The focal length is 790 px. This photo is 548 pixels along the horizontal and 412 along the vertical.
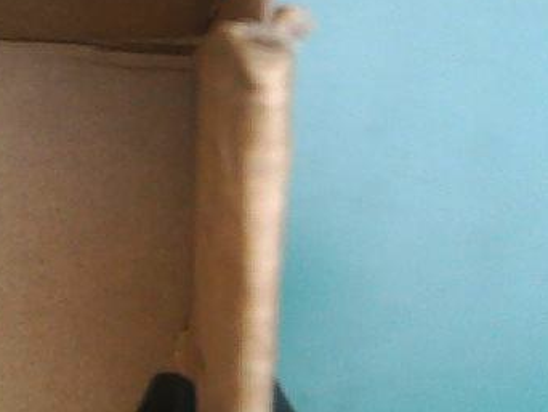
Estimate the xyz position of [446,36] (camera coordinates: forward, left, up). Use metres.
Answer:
(0.184, -0.038, 0.038)

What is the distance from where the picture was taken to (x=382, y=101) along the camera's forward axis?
183mm

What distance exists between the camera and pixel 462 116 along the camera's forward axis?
0.187 m

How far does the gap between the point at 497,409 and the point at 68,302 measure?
4.18 inches

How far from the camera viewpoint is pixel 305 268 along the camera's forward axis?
185 millimetres

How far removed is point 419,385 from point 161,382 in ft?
0.316

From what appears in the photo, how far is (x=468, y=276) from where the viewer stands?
0.191 meters

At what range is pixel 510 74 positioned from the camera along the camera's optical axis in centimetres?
18.7

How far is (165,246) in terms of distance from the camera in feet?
0.550

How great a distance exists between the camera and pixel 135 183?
0.542 ft

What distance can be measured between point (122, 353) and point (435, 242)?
0.077 meters

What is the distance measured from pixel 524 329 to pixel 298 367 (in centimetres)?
5.5

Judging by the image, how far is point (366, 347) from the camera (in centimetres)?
18.9

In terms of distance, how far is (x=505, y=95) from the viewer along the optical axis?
188mm

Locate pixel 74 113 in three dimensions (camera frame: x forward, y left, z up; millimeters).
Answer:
(162, 41, 19)

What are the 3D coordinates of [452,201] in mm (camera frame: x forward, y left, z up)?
(189, -41, 1)

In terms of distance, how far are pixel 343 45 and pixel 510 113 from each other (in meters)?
0.042

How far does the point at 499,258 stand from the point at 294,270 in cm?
4.9
